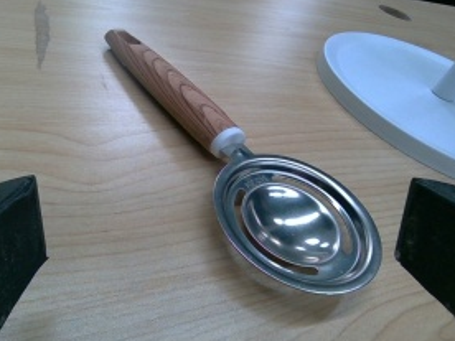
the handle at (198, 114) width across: 1.8 cm.
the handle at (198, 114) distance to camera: 17.7 cm.
